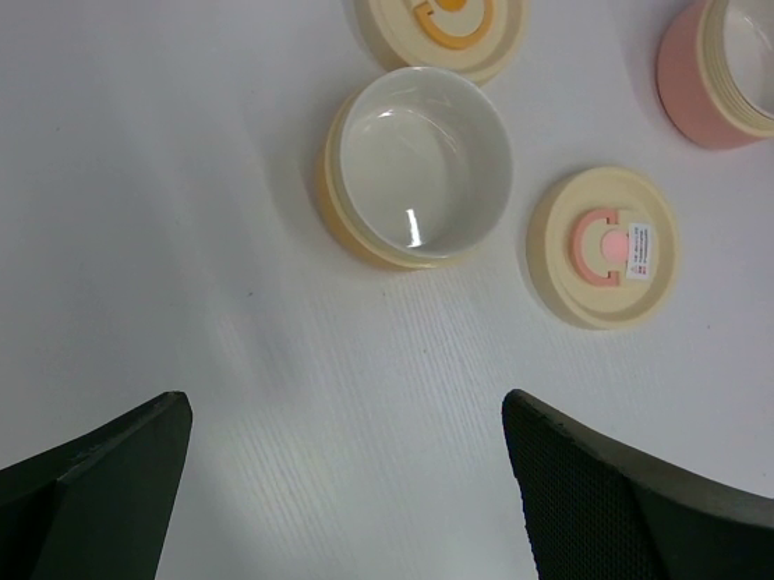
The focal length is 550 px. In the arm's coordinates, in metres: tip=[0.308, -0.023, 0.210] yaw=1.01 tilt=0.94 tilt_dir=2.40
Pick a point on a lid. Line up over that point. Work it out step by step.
Lid: pixel (601, 244)
Going straight down, the gripper lands at: (270, 380)
Error right in the image ≈ 0.229 m
Error up in the image ≈ 0.093 m
Image right, in the arm's axes = (cos(yaw), sin(yaw)) = (cos(1.01), sin(1.01)) = (0.532, 0.847)
Image up, in the arm's axes = (-sin(yaw), cos(yaw)) = (-0.847, 0.532)
Move = error right × image right + error up × image up = 0.229 × (0.532, 0.847) + 0.093 × (-0.847, 0.532) = (0.043, 0.243) m
Target = tip + move = (0.308, -0.023) + (0.043, 0.243) = (0.351, 0.220) m
Distance to move = √(0.043² + 0.243²) = 0.247 m
Lined up before moving (within 0.02 m)? 0.247 ≥ 0.02, so no
